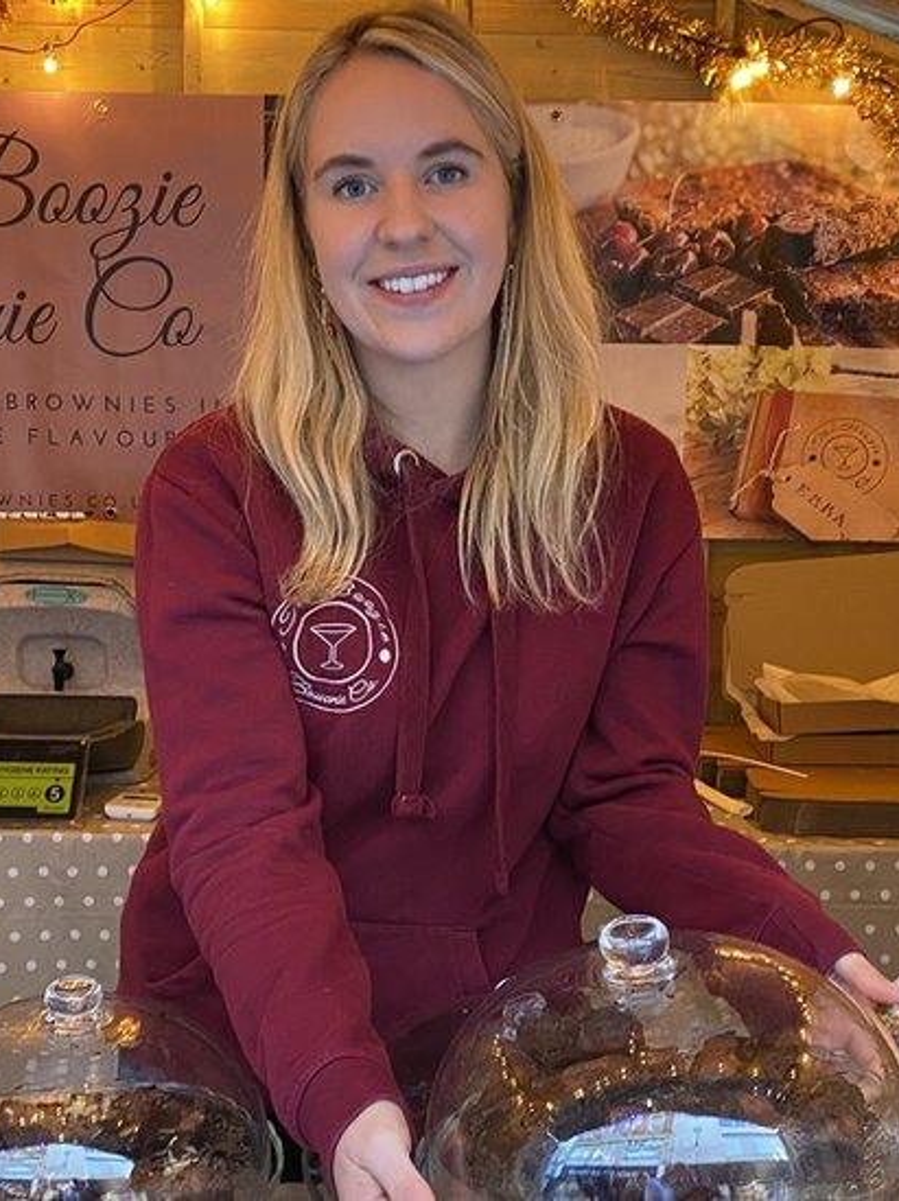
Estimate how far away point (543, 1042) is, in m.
0.916
